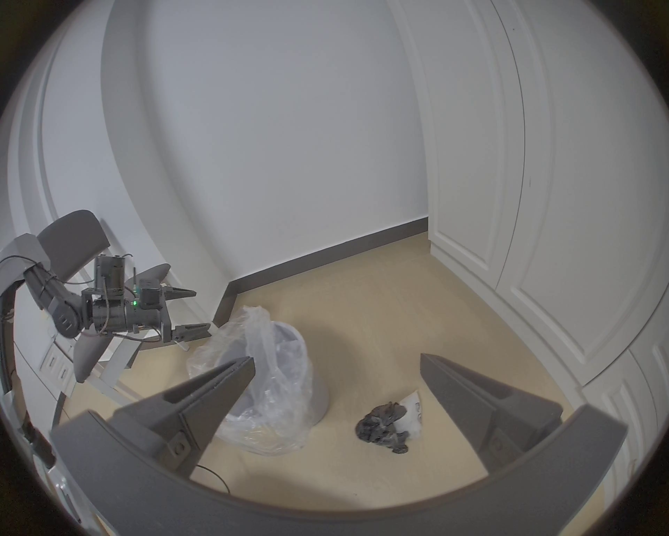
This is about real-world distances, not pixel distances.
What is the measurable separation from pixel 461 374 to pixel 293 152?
837 mm

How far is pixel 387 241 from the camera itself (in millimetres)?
990

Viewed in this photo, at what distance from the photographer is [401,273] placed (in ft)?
2.553

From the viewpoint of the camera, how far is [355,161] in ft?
2.406

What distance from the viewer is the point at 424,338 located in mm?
511

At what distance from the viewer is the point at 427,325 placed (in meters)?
0.545

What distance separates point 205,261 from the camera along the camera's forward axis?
755 mm

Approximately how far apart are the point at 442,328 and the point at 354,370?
31.1 centimetres

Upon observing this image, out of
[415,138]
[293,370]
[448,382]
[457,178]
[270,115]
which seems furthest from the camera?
[415,138]

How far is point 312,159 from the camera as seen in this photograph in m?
0.699

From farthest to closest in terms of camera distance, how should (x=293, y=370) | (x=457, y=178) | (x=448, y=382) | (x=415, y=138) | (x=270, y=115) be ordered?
(x=415, y=138) → (x=270, y=115) → (x=457, y=178) → (x=293, y=370) → (x=448, y=382)

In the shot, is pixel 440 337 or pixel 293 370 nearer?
pixel 293 370

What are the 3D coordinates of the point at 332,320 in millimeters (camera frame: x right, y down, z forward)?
(-7, 197, 673)

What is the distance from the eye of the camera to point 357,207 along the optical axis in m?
0.856

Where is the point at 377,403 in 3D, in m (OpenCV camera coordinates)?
(0.113, 0.354, 0.397)

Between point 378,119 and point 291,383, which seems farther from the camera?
point 378,119

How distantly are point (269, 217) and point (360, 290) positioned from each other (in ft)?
1.743

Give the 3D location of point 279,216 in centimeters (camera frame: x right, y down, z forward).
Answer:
(-25.5, -24.3, 80.5)

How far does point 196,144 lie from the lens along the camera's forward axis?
545 mm

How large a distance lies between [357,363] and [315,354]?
0.145 m

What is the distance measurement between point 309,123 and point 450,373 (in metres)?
0.857

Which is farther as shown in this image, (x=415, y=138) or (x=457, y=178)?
(x=415, y=138)

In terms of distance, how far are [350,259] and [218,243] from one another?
2.279 ft
